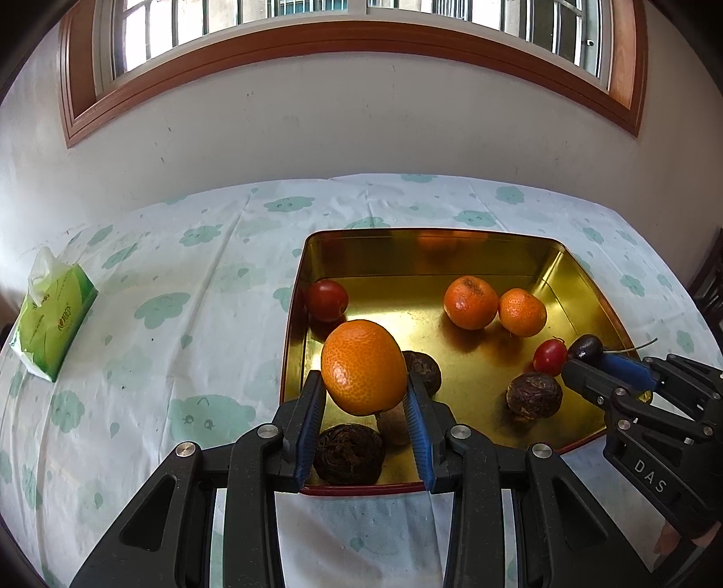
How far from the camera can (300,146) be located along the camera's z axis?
0.47 m

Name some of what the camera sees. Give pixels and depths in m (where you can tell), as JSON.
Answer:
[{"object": "green tissue pack", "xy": [53, 317]}, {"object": "small red tomato", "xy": [549, 356], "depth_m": 0.162}, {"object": "cloud-print tablecloth", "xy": [181, 281], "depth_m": 0.243}, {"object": "gold tray", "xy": [452, 240], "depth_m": 0.223}]

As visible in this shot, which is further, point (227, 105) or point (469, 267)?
point (227, 105)

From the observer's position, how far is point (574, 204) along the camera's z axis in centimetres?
40.6

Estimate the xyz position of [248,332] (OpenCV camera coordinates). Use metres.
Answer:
(-0.090, 0.020, 0.202)

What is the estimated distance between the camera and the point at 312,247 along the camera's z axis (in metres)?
0.21

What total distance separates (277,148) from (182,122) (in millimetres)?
227

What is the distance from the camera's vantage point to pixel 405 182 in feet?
1.27

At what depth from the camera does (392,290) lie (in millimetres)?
234

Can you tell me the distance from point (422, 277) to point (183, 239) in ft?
0.98

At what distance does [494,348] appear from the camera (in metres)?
0.19

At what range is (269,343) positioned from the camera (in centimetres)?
19.6

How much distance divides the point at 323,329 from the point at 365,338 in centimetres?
10.0

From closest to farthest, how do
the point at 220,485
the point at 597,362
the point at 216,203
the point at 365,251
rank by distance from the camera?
the point at 220,485, the point at 597,362, the point at 365,251, the point at 216,203

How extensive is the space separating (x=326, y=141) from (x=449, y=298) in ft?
1.42

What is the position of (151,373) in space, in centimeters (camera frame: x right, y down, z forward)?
(-17.0, 5.4, 16.9)

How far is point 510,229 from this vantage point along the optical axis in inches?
12.50
